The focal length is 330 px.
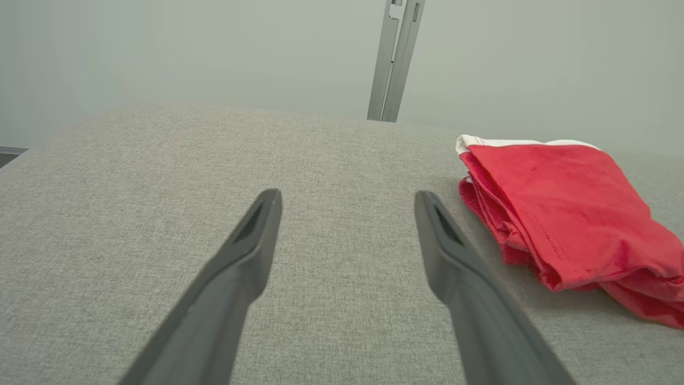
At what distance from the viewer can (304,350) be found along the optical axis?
0.190 meters

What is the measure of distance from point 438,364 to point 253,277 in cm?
15.8

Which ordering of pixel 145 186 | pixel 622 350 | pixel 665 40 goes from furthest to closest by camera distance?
pixel 665 40, pixel 145 186, pixel 622 350

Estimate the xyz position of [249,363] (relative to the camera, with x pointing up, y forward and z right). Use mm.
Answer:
(-94, 182, -51)

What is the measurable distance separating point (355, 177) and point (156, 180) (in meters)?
0.185

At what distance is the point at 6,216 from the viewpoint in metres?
0.246

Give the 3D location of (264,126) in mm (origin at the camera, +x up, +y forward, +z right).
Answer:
(82, 405, -95)

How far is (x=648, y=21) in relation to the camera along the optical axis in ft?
2.143

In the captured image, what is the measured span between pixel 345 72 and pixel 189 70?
349 mm

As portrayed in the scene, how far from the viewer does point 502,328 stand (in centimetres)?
6.2

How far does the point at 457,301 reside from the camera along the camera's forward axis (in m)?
0.074

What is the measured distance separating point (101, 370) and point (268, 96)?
2.186 feet

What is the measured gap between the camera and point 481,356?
0.207ft

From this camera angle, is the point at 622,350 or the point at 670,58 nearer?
the point at 622,350

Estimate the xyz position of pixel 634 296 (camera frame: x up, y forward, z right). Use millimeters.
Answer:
(-71, 220, 200)

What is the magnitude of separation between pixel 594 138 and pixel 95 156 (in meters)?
1.006

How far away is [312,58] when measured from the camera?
0.705 metres

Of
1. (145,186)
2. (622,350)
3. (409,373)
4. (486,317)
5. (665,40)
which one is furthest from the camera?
(665,40)

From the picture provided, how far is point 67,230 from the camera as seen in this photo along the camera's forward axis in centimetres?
23.8

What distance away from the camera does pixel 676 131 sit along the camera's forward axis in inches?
31.12

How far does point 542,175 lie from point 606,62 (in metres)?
0.664

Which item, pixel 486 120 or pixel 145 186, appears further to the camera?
pixel 486 120

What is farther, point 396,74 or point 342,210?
point 396,74
